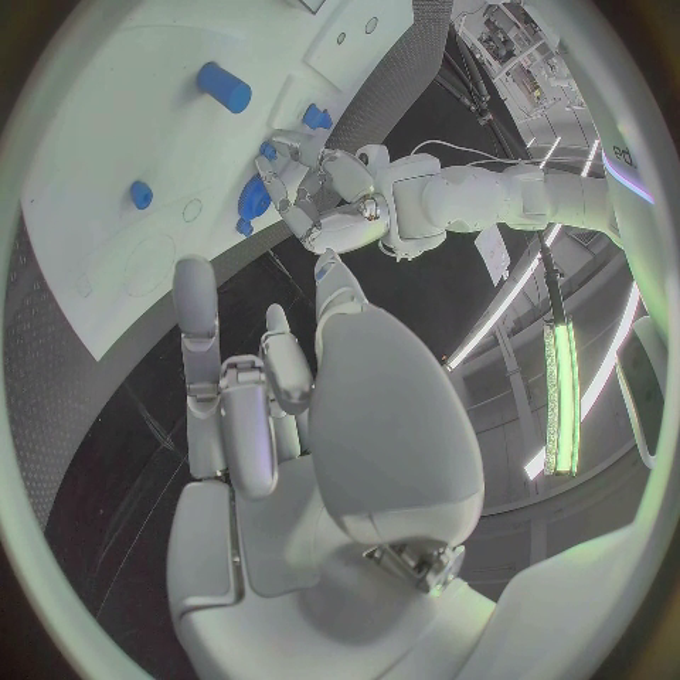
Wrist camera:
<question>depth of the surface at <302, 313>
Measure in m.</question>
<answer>Around 1.011 m.</answer>
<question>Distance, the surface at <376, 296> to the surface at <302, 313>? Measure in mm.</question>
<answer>Around 407 mm.</answer>
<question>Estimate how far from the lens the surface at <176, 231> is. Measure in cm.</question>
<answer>Around 14.5 cm.</answer>
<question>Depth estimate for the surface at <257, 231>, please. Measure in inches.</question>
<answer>Around 12.6 in.</answer>
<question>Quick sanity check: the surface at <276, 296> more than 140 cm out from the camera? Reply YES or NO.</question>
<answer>NO.</answer>
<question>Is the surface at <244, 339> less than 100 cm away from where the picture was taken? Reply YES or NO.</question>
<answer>YES.</answer>
